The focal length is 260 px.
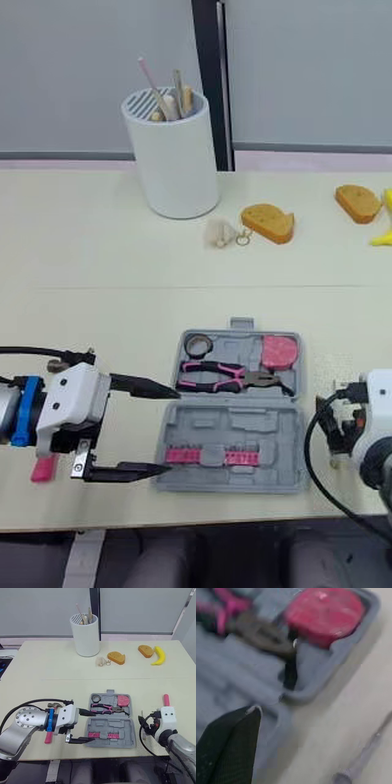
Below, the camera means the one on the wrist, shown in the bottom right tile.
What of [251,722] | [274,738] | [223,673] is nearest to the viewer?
[251,722]

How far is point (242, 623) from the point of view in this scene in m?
0.207

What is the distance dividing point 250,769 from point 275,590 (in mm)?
179

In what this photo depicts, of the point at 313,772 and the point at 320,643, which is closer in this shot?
the point at 313,772

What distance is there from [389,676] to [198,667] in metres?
0.144

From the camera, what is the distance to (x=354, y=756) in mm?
172

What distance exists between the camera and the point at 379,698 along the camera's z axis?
19.1 centimetres

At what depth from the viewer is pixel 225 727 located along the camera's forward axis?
75 mm

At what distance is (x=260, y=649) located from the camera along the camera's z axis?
0.197 metres

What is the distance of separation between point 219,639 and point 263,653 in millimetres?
38

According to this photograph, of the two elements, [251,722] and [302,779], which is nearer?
[251,722]

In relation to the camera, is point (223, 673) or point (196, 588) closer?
point (223, 673)

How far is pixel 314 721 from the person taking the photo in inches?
7.31

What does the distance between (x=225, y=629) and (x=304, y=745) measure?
0.107 metres

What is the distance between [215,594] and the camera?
226 mm

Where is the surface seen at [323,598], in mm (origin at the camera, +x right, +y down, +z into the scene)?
(25, -71, 211)

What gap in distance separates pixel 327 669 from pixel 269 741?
65mm

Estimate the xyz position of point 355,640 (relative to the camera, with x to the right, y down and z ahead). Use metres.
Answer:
(0.048, -0.035, 0.198)

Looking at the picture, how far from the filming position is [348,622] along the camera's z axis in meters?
0.198

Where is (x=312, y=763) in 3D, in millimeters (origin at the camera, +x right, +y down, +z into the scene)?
(12, 53, 172)

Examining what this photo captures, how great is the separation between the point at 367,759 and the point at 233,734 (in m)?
0.125

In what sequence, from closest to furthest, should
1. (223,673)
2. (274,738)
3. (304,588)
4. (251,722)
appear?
(251,722), (274,738), (223,673), (304,588)

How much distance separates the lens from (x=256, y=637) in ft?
0.656
